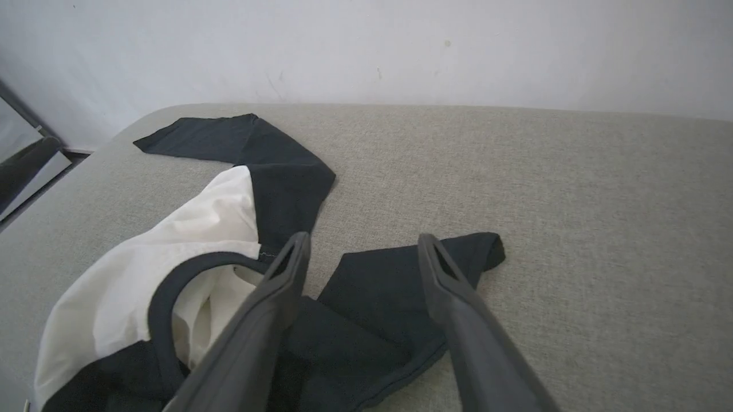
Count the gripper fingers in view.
two

If I'm looking through this camera, how far away is the point at <254, 203>? A rough figure will do. Don't use digits.
Twenty-seven centimetres.

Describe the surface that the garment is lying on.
greyish-beige fabric-like surface

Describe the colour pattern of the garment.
white and black colour blocks

